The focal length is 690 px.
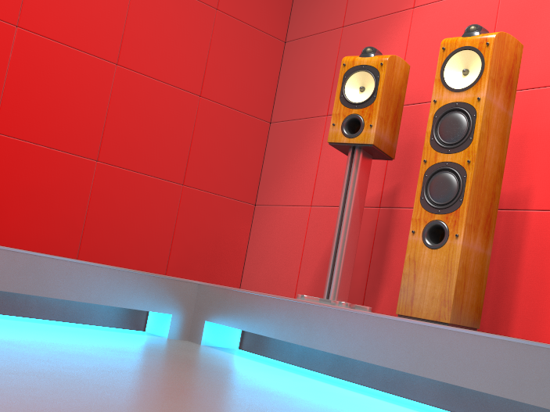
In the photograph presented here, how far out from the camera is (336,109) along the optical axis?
281cm

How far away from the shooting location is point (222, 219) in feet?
13.0

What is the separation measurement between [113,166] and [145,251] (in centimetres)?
47

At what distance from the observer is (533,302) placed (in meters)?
2.57

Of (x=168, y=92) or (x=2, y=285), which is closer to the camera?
(x=2, y=285)

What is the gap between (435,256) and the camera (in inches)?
90.2

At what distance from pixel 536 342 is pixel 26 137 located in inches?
98.0

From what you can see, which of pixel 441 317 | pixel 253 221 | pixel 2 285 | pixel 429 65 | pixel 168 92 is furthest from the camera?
pixel 253 221

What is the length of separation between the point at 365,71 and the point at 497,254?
2.95 ft

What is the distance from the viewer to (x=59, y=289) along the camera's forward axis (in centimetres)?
255

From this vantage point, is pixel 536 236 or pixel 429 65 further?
pixel 429 65

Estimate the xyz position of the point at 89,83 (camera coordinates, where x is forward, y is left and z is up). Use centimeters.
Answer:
(346, 91, 60)

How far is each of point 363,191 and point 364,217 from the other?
1.84 ft

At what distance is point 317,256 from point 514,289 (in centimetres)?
117

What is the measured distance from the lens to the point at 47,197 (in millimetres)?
3337

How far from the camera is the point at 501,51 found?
93.3 inches

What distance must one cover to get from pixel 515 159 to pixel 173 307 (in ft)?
4.96

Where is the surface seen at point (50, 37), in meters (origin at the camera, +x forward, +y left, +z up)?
(3.35, 1.06, 0.79)

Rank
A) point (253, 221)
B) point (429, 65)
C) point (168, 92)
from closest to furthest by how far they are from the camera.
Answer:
point (429, 65) < point (168, 92) < point (253, 221)

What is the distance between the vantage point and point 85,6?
3451 millimetres

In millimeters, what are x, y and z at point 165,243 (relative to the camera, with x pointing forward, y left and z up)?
(3726, 586, -202)

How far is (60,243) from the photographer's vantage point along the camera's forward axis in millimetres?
3375

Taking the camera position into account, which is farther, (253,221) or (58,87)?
(253,221)
